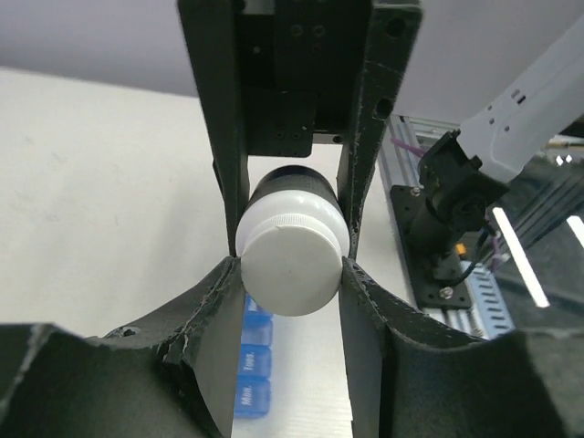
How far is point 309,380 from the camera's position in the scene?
1.098 feet

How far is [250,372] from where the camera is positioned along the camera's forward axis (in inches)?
12.18

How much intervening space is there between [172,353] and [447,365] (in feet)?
0.146

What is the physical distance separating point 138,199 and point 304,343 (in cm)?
26.6

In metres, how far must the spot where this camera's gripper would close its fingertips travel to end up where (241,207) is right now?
0.045

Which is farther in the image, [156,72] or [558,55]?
[156,72]

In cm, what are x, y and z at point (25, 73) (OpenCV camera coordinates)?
(-43.0, -24.0, 56.9)

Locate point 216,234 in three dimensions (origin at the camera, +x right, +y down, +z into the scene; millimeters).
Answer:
(-90, 15, 427)

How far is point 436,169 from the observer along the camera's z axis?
1.267 ft

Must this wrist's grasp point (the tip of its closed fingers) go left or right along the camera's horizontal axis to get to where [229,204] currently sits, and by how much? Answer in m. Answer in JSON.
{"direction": "left", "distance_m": 0.030}

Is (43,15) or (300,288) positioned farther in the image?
(43,15)

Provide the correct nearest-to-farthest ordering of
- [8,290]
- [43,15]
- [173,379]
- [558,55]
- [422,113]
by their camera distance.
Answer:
[173,379] → [558,55] → [8,290] → [43,15] → [422,113]

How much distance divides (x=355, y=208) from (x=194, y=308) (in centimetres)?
10.3

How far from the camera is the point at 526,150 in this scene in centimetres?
33.5

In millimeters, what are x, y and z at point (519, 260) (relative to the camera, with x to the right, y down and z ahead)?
(313, 52, 488)

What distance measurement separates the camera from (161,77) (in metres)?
0.626

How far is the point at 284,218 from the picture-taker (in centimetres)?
13.7

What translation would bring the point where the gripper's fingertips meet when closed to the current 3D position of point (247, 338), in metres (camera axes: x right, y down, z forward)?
(-0.042, 0.090, 0.182)

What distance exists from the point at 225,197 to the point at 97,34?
0.578m

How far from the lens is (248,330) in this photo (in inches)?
13.33

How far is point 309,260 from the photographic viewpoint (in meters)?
0.136

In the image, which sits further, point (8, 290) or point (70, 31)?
point (70, 31)

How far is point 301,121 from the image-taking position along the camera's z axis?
0.200 m

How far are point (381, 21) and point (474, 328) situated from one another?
37.3 cm

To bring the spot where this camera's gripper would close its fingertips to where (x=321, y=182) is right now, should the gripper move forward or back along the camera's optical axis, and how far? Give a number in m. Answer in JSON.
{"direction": "forward", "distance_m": 0.027}

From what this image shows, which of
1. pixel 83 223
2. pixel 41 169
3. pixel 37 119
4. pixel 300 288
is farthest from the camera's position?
pixel 37 119

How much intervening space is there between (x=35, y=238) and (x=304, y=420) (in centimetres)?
33.5
